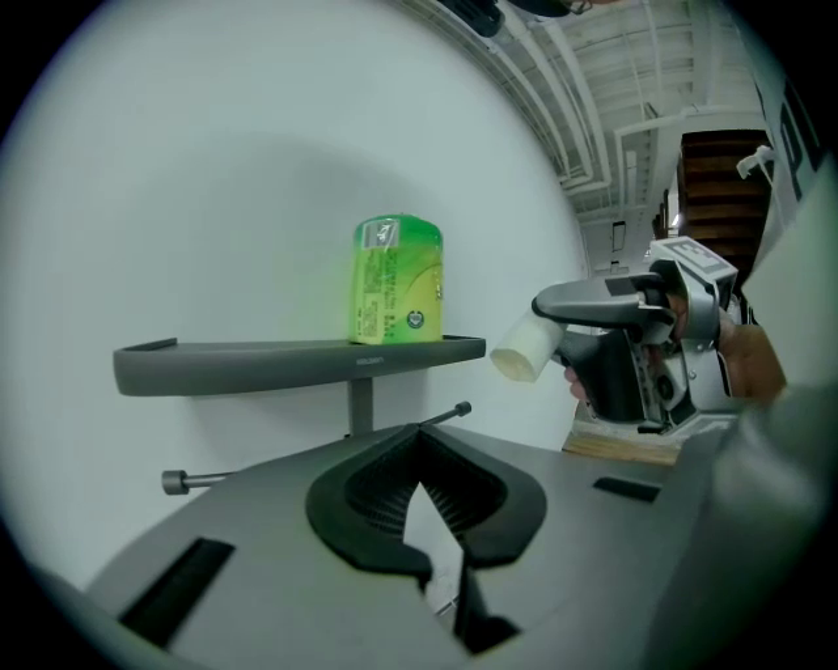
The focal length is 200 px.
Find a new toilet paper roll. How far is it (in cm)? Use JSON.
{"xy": [397, 283], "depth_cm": 14.3}
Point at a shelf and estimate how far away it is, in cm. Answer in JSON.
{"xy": [261, 359], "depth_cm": 8.4}
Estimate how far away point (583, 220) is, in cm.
178.9
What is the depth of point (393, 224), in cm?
13.9
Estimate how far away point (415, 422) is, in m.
0.268
